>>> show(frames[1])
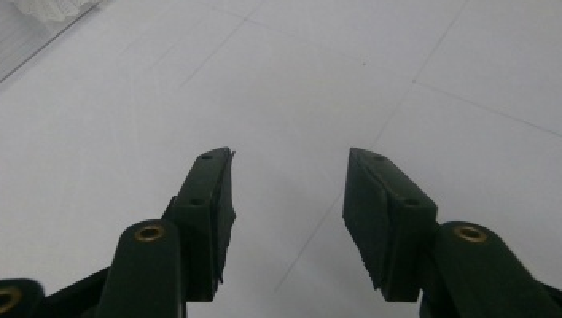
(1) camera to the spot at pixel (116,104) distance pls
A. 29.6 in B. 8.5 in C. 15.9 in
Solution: B
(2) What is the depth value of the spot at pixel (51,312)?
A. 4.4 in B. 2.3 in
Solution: B
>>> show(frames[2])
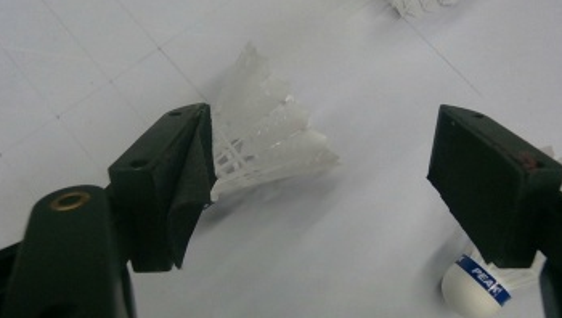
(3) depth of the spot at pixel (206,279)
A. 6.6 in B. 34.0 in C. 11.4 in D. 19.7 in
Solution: A
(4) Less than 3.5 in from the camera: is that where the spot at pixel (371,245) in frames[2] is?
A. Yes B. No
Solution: B
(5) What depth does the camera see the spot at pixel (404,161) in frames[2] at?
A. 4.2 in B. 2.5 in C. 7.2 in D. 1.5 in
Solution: C
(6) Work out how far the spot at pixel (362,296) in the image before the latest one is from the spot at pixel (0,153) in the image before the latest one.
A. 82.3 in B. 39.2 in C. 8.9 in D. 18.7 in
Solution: C
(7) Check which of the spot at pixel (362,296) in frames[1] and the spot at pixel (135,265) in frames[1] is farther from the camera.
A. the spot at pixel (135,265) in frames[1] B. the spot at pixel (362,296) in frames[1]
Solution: B
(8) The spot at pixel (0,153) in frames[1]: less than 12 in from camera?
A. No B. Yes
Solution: B
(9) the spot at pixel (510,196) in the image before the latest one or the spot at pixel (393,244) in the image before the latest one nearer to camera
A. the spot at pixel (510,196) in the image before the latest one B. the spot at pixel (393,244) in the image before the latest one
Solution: B
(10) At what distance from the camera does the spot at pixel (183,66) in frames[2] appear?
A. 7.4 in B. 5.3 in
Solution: A
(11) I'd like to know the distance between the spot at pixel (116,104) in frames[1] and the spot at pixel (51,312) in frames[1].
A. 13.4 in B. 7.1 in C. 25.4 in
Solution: B
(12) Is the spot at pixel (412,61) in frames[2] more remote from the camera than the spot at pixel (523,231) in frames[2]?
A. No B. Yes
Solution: B
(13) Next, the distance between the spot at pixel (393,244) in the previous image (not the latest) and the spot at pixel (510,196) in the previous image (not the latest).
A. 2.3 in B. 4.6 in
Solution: B
